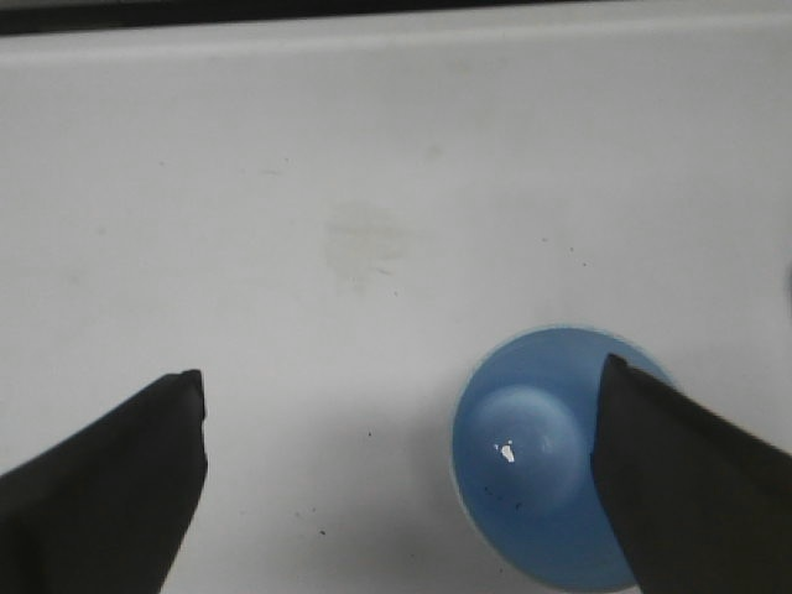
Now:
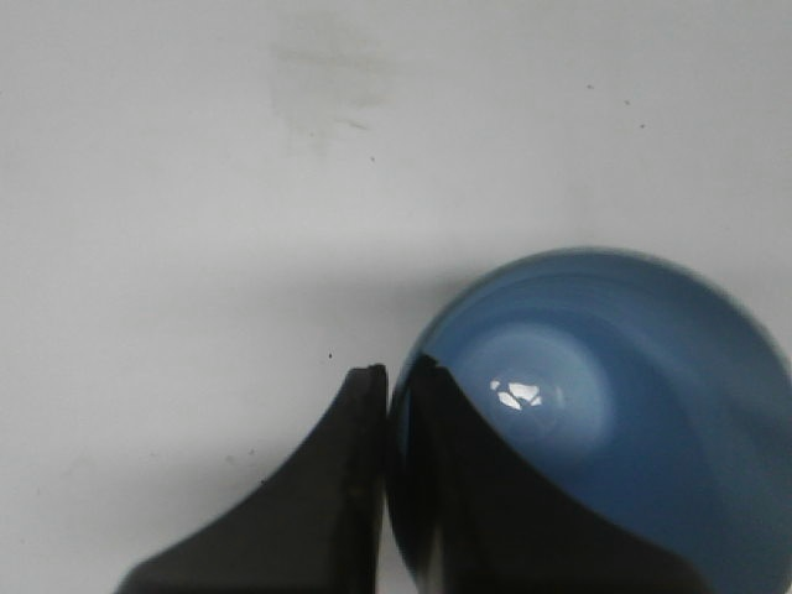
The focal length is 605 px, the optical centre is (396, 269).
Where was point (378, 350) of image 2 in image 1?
[407, 428]
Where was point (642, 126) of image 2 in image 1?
[583, 264]
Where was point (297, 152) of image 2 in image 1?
[344, 292]
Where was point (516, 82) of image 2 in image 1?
[492, 238]
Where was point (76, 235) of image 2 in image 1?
[194, 355]
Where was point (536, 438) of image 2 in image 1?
[524, 494]
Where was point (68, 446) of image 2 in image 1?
hidden
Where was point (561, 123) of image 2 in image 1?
[525, 264]
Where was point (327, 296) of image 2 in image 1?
[366, 392]
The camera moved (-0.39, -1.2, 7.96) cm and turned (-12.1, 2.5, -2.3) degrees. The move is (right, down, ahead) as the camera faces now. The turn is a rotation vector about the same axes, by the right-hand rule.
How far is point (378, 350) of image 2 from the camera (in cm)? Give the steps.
In image 1: (407, 428)
Lens distortion: small
With the camera's turn undone = (407, 428) rotated by (12.1, -2.5, 2.3) degrees = (377, 297)
Disparity in y = 297 - 350 = -53 px
Pixels from centre = 297 - 269 = 28 px
Depth = (focal length * move down - pixels from centre * move ahead) / disparity = (605 * (-1.2) - 28 * 7.96) / (-53) = (-726 - 222.88) / (-53) = -948.88 / (-53) = 17.9 cm
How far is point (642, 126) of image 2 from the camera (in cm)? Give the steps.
In image 1: (583, 264)
Lens distortion: small
With the camera's turn undone = (583, 264) rotated by (12.1, -2.5, 2.3) degrees = (561, 142)
Disparity in x = 561 - 642 = -81 px
Pixels from centre = 561 - 396 = 165 px
Depth = (focal length * move right - pixels from centre * move ahead) / disparity = (605 * (-0.39) - 165 * 7.96) / (-81) = (-235.95 - 1313.4) / (-81) = -1549.35 / (-81) = 19.1 cm
